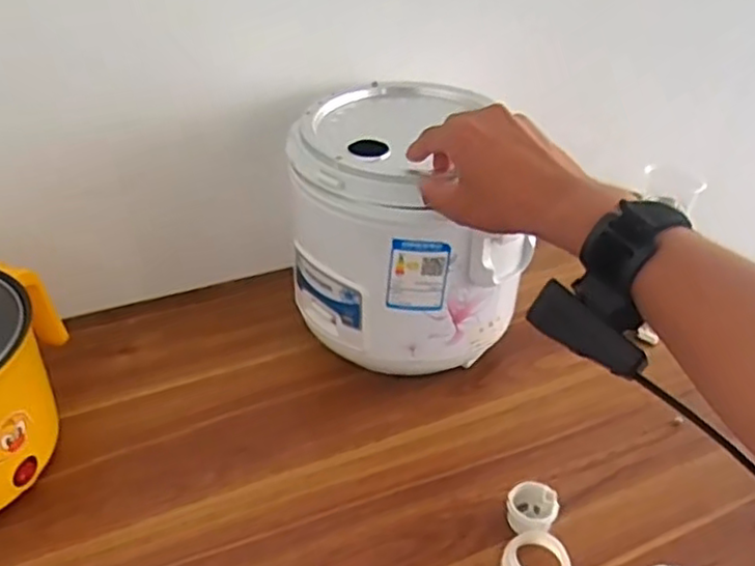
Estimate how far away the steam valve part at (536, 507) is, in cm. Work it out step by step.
Edges: (506, 507), (560, 507)
True size: about 3.9 cm
Size in pixels = 560 - 506 = 54 px
Focal length: about 690 px
Distance = focal length * true size / size in pixels = 690 * 3.9 / 54 = 49.8 cm
